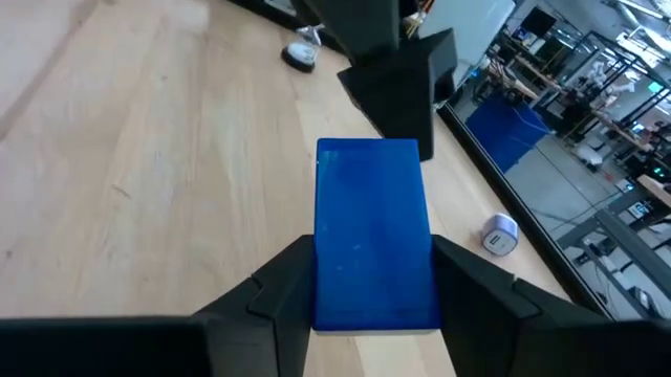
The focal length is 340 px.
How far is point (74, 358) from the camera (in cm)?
3.6
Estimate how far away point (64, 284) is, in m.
0.144
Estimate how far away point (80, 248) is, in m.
0.157
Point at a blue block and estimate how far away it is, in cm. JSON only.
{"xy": [375, 291], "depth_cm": 9.2}
